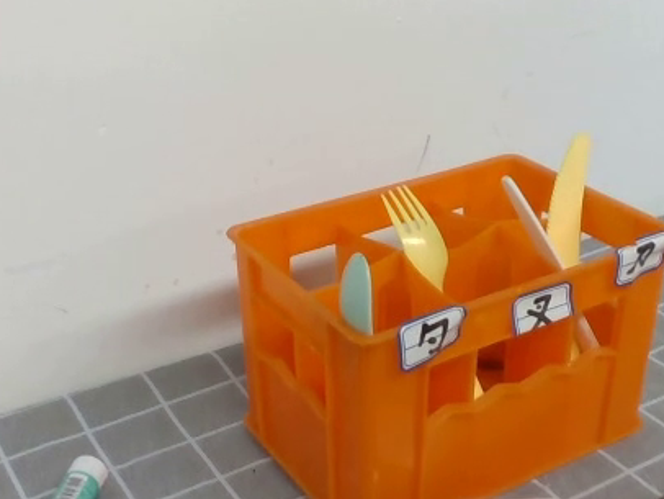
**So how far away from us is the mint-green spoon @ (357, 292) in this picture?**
0.474 m

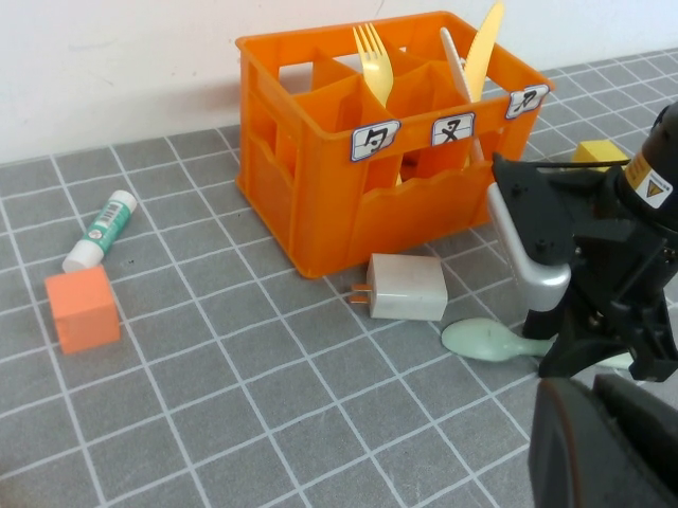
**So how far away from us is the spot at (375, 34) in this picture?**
0.515 m

